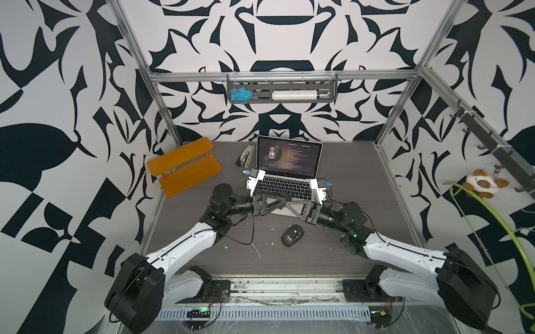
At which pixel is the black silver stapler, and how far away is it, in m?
(245, 159), 1.103 m
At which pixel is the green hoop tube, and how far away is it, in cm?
(521, 308), 54.0 cm
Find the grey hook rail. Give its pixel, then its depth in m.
(515, 169), 0.555 m
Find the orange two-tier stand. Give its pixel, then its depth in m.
(180, 167), 1.091 m
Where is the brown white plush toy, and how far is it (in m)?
(483, 184), 0.613 m
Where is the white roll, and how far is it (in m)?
(295, 94), 0.909 m
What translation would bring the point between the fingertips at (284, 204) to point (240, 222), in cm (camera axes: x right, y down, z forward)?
-14.2, 5.9, 0.7
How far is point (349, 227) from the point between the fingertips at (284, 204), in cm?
20.0
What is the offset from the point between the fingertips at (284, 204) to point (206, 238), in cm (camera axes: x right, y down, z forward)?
-21.5, 6.7, -11.8
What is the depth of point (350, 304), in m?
0.725
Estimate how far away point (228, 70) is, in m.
0.933
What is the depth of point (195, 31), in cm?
81.3
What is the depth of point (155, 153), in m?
1.029
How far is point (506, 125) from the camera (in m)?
0.602
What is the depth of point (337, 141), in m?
1.254
